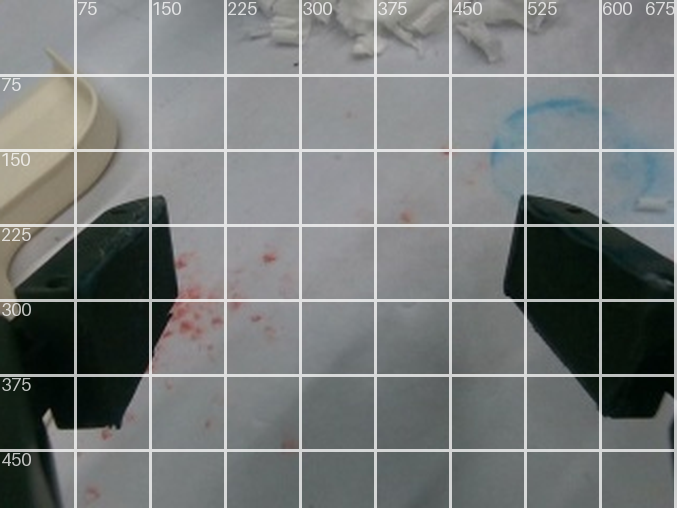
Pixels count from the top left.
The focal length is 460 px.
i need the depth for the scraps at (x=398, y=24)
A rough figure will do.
That's 191 mm.
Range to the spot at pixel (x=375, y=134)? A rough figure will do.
Roughly 167 mm.
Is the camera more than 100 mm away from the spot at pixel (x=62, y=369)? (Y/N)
N
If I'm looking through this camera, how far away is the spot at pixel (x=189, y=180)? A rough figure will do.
176 mm from the camera.
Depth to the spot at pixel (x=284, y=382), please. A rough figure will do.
The camera is 127 mm from the spot at pixel (x=284, y=382).
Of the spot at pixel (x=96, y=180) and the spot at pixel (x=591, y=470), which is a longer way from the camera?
the spot at pixel (x=96, y=180)
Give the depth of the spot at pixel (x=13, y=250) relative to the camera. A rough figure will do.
Its depth is about 172 mm.
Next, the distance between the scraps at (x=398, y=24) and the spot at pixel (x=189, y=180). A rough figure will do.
It comes to 108 mm.
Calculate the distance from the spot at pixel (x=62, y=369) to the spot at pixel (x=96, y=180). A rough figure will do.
The distance is about 141 mm.
